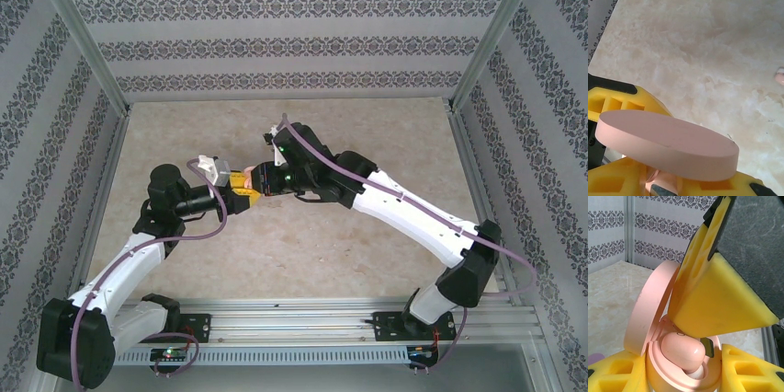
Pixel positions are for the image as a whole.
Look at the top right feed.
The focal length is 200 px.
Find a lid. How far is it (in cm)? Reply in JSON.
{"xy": [665, 140], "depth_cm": 6.5}
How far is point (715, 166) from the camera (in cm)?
6.0
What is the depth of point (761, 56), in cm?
34.3
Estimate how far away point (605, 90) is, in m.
0.12
